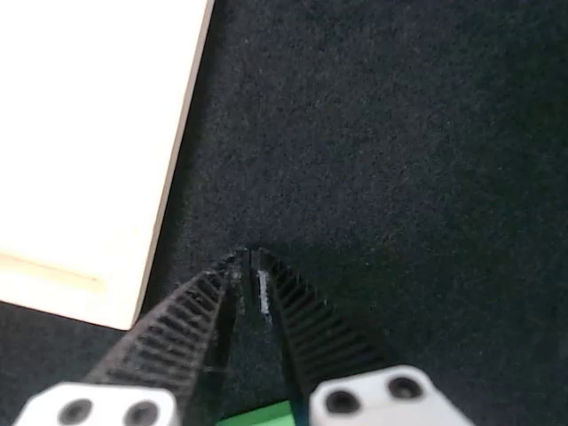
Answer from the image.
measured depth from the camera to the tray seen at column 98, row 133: 11.3 cm
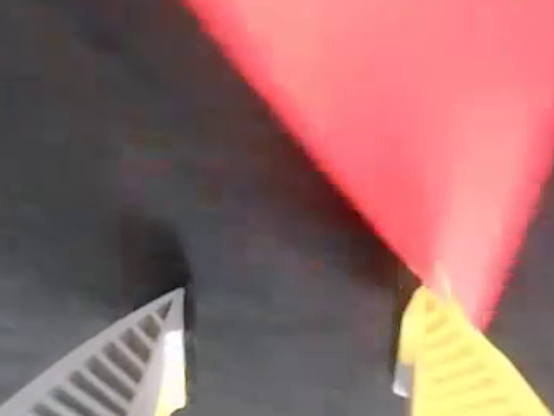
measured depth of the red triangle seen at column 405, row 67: 10.6 cm
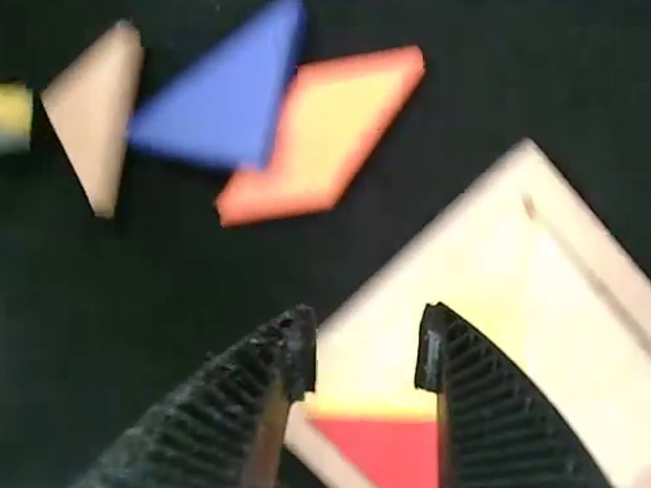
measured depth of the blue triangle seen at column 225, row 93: 17.7 cm
